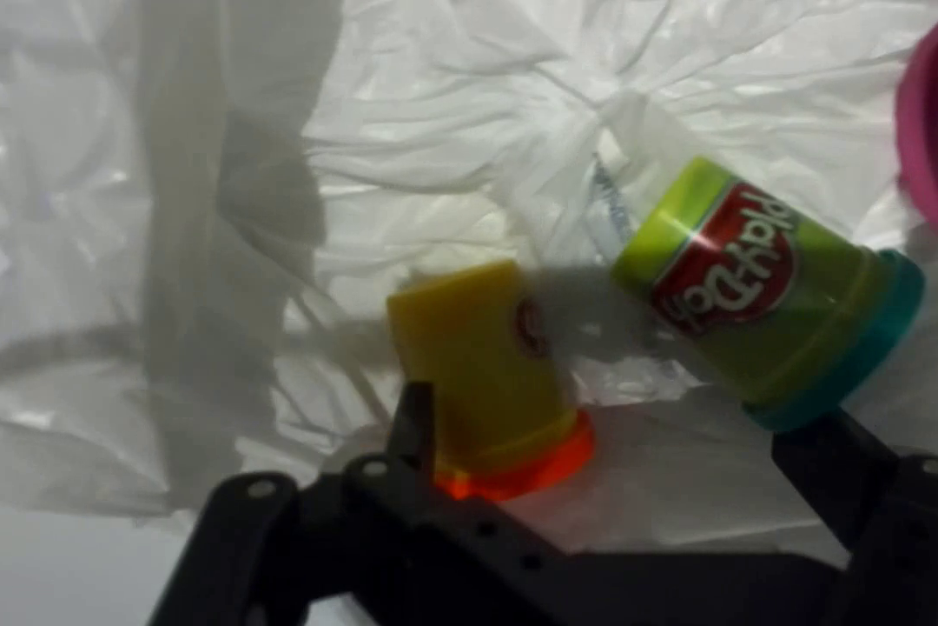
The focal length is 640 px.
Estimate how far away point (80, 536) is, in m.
0.26
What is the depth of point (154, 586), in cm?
26.3
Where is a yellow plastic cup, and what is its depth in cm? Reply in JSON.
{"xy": [513, 433], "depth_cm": 16.0}
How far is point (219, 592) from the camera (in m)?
0.09
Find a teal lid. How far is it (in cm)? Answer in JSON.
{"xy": [783, 418], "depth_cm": 13.9}
